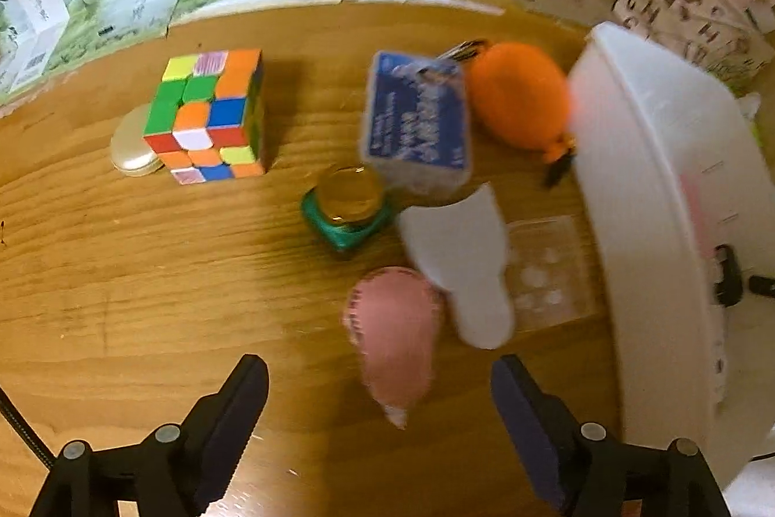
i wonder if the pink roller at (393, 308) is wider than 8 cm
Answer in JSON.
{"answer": false}
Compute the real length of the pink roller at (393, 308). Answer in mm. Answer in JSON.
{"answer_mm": 69}
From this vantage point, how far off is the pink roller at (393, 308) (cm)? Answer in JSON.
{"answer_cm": 17.7}
